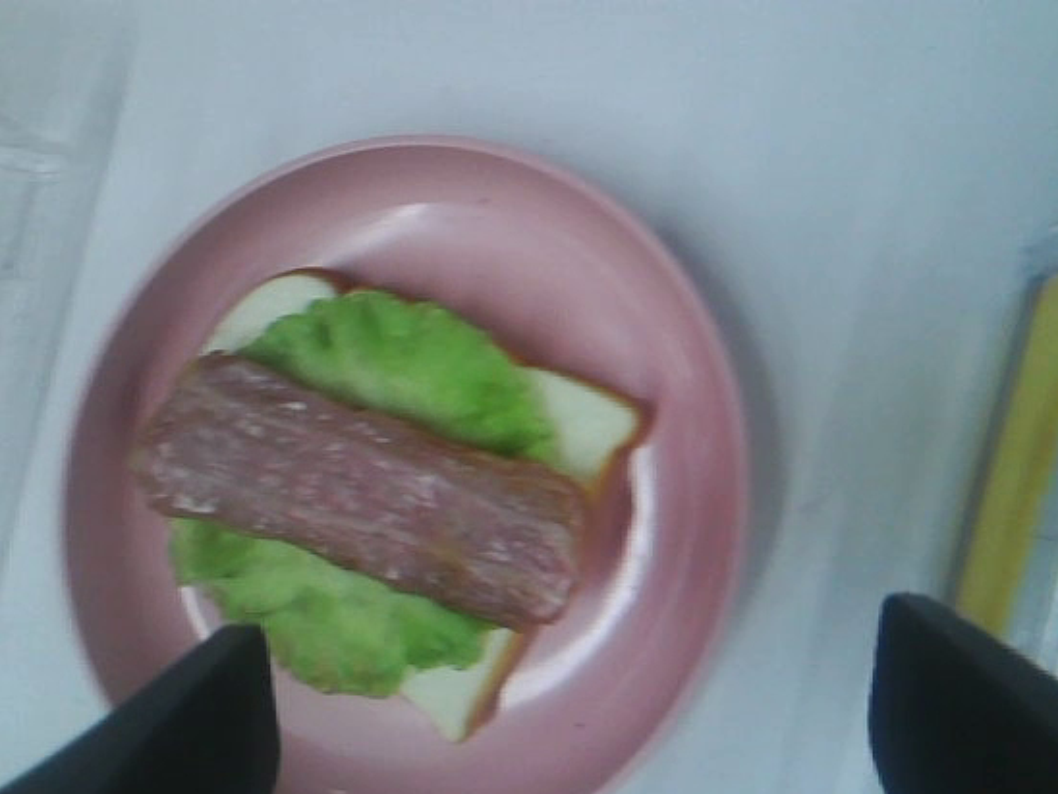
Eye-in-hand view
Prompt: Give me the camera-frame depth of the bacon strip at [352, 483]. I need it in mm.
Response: approximately 278mm

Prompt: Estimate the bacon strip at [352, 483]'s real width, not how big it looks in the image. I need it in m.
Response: approximately 0.046m

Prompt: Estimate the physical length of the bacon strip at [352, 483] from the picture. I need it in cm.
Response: approximately 13.4cm

